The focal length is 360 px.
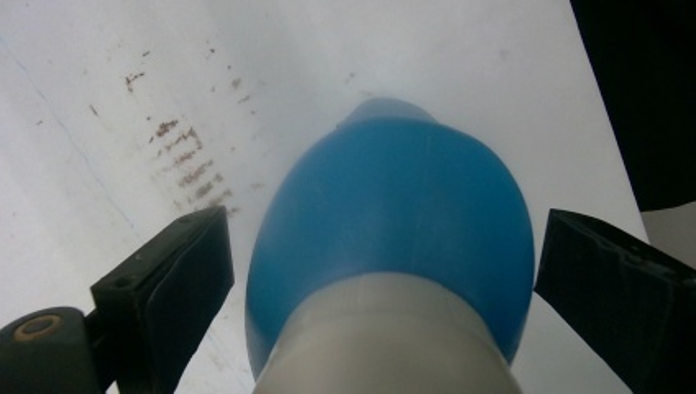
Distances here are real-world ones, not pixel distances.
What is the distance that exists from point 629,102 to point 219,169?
34.9 cm

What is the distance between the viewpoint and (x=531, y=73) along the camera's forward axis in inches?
7.84

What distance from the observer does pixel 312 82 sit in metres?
0.209

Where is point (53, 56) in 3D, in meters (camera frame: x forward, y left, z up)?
(0.216, 0.180, 0.086)

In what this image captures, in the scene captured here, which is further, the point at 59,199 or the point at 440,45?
the point at 59,199

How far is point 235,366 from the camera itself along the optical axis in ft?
0.878

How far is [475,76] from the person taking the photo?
20.2cm

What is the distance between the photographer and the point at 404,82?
0.674 ft

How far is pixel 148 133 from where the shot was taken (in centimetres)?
22.5

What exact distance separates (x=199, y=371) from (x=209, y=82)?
213 millimetres

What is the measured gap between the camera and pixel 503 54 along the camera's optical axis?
0.198 meters

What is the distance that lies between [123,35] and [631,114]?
400mm

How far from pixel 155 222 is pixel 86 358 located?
0.208 m

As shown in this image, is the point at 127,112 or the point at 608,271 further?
the point at 127,112

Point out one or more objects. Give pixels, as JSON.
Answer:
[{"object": "blue bottle", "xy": [394, 238]}]

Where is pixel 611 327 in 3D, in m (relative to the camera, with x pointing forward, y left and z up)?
(0.074, -0.055, -0.027)

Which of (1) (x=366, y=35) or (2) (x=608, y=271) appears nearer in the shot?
(2) (x=608, y=271)

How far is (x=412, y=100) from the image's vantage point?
20.8cm
